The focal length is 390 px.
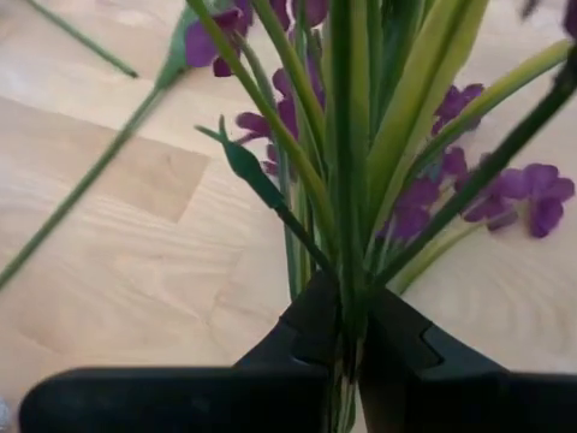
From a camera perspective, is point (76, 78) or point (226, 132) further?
point (76, 78)

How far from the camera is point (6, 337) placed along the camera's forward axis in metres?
0.23

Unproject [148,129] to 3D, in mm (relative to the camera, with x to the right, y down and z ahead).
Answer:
(-98, -61, 278)

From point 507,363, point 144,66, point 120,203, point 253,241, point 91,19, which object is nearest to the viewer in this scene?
point 507,363

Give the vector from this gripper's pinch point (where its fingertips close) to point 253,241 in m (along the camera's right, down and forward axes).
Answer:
(-0.037, -0.005, 0.119)

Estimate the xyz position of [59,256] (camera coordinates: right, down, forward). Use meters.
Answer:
(-0.143, 0.025, 0.250)

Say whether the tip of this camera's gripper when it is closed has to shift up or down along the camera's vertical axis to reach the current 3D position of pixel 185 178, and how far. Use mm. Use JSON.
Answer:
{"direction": "up", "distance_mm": 44}

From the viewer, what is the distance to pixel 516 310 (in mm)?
183

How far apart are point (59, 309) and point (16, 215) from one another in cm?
8.2

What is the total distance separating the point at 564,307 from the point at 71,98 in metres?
0.35

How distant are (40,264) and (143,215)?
2.81 inches

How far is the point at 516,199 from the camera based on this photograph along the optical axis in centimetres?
19.5

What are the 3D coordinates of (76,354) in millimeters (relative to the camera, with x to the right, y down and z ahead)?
(-118, 77, 221)

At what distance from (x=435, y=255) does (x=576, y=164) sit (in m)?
0.10

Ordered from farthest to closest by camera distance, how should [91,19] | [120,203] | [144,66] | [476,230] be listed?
[91,19], [144,66], [120,203], [476,230]

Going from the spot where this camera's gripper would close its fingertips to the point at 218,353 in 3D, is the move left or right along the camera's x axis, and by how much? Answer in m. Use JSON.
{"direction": "left", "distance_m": 0.053}

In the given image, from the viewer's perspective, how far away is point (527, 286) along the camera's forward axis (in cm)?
18.6

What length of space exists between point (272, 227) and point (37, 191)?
0.563ft

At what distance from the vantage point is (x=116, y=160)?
27.3 cm

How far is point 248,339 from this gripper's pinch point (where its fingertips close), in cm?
11.3

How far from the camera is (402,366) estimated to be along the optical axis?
6.2cm

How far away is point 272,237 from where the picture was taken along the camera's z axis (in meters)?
0.23

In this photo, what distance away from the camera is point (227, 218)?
0.777 ft

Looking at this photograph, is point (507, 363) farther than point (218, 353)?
No

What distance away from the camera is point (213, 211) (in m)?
0.24

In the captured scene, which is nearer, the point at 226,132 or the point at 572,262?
the point at 572,262

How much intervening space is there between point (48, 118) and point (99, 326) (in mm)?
174
